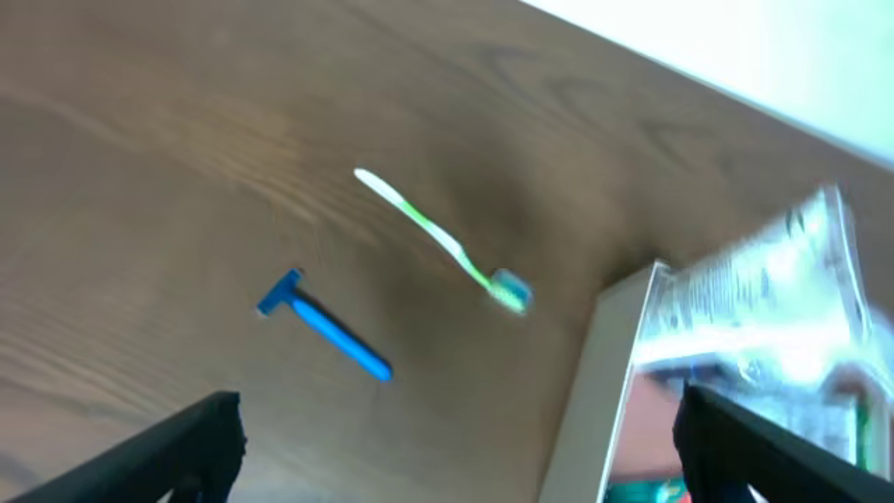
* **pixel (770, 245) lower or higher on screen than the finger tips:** higher
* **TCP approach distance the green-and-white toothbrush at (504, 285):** 26.8cm
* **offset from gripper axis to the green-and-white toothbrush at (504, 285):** 4.7cm to the right; 12.6cm down
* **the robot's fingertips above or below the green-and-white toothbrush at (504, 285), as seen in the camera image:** below
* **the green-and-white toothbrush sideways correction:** 4.7cm to the right
